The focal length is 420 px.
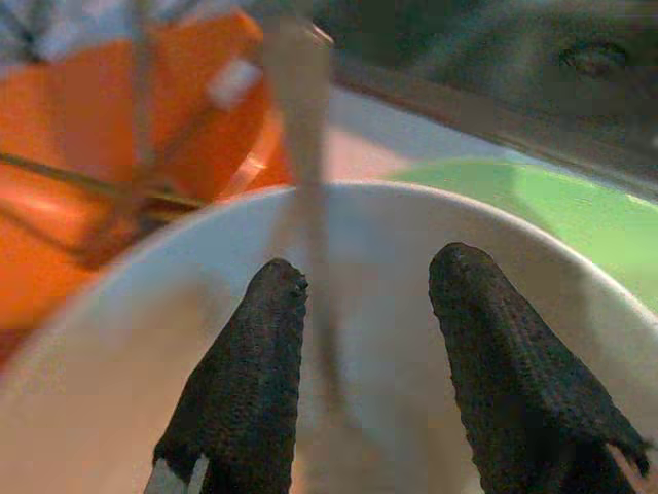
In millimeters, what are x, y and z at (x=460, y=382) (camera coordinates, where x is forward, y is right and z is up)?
(81, 25, -25)

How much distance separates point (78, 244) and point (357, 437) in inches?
7.67

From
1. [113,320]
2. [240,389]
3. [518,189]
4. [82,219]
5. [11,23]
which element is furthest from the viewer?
[11,23]

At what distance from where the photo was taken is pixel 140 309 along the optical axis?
131 millimetres

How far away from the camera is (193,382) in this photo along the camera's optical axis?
0.213 feet

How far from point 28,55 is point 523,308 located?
40.6cm

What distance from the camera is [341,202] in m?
0.133

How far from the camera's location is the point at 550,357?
0.207 feet

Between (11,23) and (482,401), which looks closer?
(482,401)

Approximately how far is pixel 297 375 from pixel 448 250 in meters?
0.044

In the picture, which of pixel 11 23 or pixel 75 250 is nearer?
pixel 75 250

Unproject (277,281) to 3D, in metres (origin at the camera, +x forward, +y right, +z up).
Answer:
(0.090, -0.012, -0.007)

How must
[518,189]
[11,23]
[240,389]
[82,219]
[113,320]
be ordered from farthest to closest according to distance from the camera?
[11,23] → [82,219] → [518,189] → [113,320] → [240,389]

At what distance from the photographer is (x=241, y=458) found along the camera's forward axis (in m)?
0.056

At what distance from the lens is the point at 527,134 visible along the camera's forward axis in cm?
24.5

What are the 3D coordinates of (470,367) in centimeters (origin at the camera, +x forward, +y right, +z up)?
(7.5, 2.5, -2.1)

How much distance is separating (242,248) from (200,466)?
0.292 feet

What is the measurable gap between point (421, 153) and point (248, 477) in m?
0.228

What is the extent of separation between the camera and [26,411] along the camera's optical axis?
0.359 ft

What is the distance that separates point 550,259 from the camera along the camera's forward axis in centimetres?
11.3

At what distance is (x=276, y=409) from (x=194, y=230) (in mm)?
81

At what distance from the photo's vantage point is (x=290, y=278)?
0.093 m

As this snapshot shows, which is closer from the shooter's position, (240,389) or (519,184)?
(240,389)
